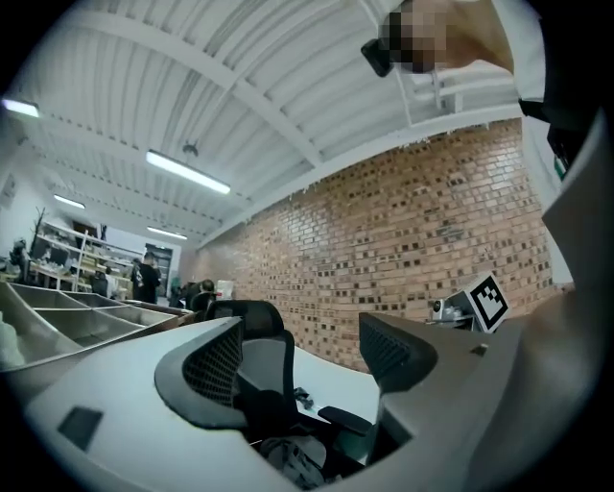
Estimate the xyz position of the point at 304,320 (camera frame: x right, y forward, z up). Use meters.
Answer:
(0.008, 1.343, -0.755)

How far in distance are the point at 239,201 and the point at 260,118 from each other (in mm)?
1721

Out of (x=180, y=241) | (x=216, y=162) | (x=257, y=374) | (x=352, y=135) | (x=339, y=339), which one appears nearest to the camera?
(x=257, y=374)

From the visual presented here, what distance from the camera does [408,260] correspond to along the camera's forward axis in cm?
92.1

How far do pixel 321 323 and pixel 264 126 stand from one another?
218.1cm

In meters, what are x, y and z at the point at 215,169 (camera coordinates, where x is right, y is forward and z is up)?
(-1.392, 1.921, 1.187)

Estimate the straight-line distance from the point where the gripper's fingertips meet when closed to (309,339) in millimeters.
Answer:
1436

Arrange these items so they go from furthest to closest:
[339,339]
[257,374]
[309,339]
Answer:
1. [309,339]
2. [339,339]
3. [257,374]

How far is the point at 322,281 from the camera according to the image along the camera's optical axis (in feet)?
4.371

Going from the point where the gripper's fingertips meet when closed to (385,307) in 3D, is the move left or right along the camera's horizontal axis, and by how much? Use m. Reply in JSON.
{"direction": "right", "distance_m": 0.598}

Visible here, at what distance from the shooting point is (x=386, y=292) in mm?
969

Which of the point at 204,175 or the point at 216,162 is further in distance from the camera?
the point at 216,162

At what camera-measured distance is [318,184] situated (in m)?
1.663

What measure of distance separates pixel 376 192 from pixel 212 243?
4.101 meters

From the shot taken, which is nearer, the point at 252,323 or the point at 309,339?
the point at 252,323

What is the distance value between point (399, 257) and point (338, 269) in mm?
522

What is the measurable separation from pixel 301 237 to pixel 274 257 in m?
0.471

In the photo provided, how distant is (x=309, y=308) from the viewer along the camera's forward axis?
134.6cm

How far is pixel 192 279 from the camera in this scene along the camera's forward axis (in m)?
4.314

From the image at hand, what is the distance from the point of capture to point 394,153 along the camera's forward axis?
3.732 ft

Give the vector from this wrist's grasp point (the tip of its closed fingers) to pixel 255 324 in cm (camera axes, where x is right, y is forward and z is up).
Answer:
(-22.1, 46.8, -30.0)

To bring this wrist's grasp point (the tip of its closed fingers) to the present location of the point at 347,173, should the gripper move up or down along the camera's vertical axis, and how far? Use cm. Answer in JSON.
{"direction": "up", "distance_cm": 82.8}

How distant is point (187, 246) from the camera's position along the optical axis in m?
4.549

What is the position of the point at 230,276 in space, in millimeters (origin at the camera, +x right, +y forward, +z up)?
(-1371, 2515, -591)

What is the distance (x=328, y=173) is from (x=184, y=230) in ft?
16.075

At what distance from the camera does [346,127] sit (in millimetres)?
1366

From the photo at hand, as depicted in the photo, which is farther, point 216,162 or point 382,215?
point 216,162
